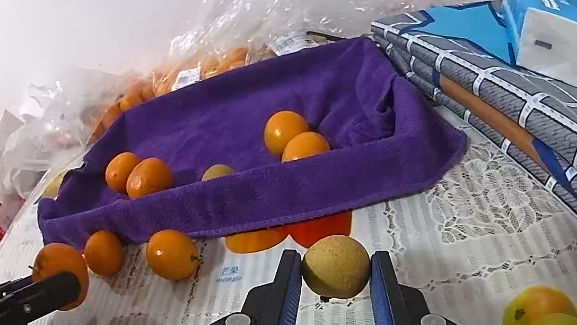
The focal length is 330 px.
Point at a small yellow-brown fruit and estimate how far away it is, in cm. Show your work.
Location: (336, 259)
Endpoints: (334, 235), (337, 298)
Size in the image = sqrt((337 - 334)^2 + (298 - 235)^2) = 63 px
True size: about 2.3 cm
Distance from the camera = focal length * true size / size in the image = 330 * 2.3 / 63 = 12.0 cm
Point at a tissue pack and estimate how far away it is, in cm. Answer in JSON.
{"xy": [558, 33], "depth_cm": 19.4}
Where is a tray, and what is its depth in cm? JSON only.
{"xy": [277, 197], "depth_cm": 18.9}
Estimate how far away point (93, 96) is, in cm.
37.1
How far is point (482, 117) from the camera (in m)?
0.205
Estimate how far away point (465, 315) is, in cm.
12.9
